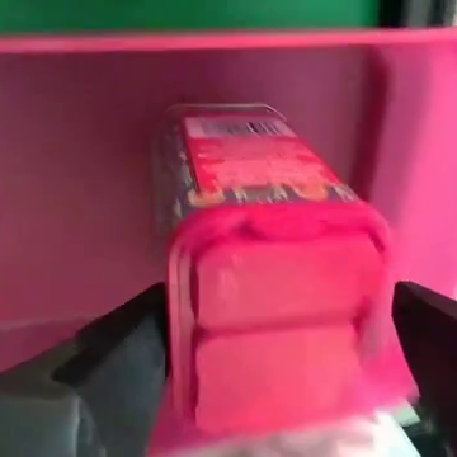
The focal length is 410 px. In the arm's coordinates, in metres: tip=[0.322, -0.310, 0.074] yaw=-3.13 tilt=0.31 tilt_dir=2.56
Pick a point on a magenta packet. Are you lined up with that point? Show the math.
Magenta packet: at (265, 254)
Spot straight below the gripper: (290, 299)
Offset right in the picture ≈ -0.012 m
Offset up in the picture ≈ 0.027 m
Picture right, in the arm's axes = (cos(yaw), sin(yaw)) = (cos(-3.13), sin(-3.13)) = (-1.000, -0.012)
Picture up, in the arm's axes = (-sin(yaw), cos(yaw)) = (0.012, -1.000)
Move = offset right · picture right + offset up · picture up = -0.012 · (-1.000, -0.012) + 0.027 · (0.012, -1.000) = (0.012, -0.027) m
New position = tip + move = (0.322, -0.310) + (0.012, -0.027) = (0.334, -0.337) m
Distance to move = √(0.012² + (-0.027)²) = 0.030 m
Lined up (within 0.02 m)? 0.030 ≥ 0.02, so no
